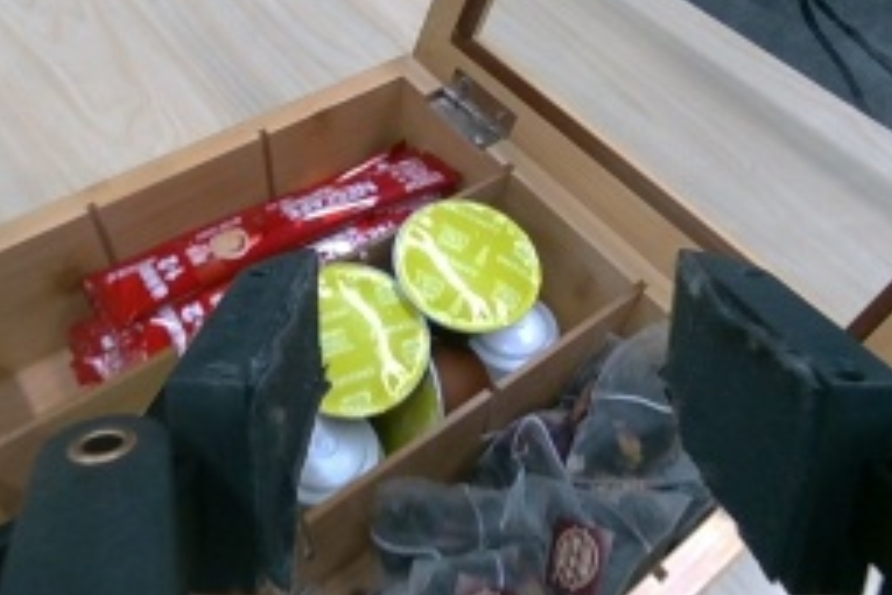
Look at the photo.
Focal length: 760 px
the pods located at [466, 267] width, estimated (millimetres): 54
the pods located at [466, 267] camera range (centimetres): 26.6
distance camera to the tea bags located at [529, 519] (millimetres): 228
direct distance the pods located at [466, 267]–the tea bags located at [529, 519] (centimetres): 8.6
